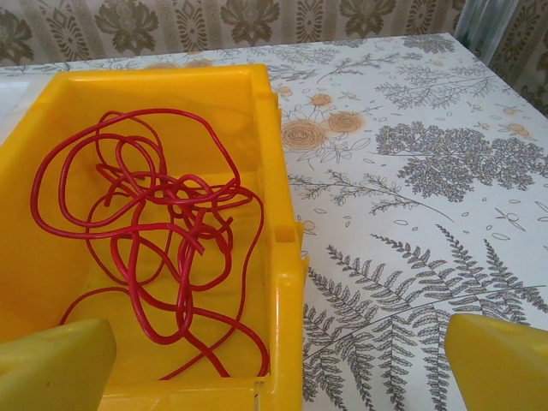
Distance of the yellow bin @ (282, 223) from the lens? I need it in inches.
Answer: 4.6 inches
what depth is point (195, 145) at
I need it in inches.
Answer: 8.5 inches
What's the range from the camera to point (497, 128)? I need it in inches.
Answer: 10.9 inches
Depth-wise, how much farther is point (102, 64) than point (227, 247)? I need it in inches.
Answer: 7.0 inches
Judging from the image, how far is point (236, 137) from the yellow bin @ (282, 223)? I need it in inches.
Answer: 4.4 inches
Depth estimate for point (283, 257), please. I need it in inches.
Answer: 4.2 inches
